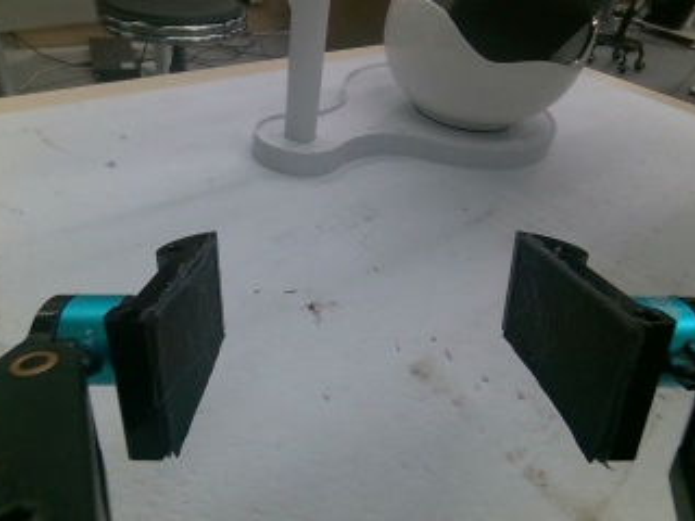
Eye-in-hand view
camera range to point (42,57) ... 1938 mm
point (11,291) depth value ... 183 mm
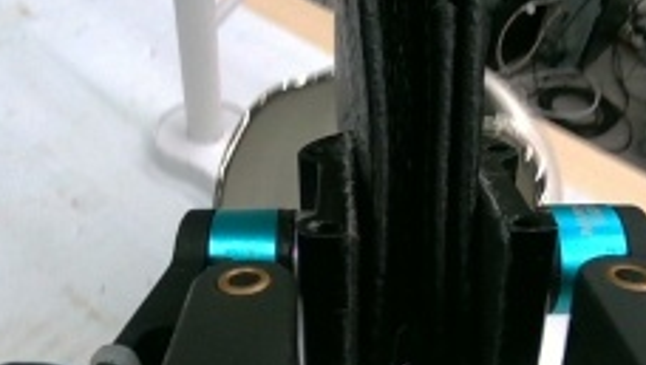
camera range to point (7,74) ... 411 mm
point (466,219) depth value ... 89 mm
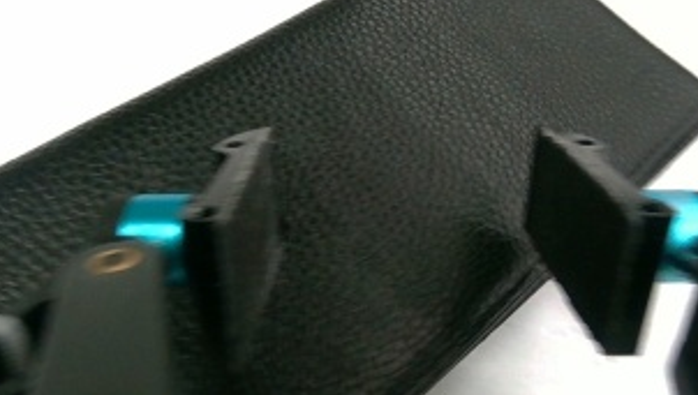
camera range to point (604,370) ... 113 mm
point (278,229) depth value ... 93 mm
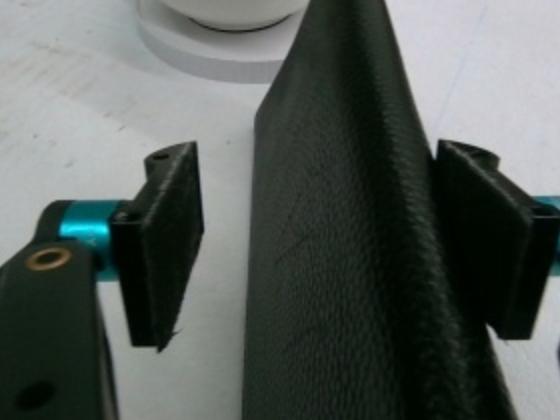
camera range to point (281,331) ... 119 mm
point (483,27) depth value ... 292 mm
